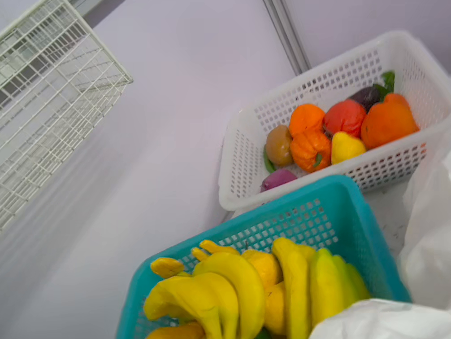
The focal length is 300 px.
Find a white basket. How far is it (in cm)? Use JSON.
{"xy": [397, 52], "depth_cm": 51.9}
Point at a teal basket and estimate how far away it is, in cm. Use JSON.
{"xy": [325, 217], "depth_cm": 41.3}
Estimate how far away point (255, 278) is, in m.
0.329
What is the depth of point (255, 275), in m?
0.330
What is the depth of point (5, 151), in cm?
35.1
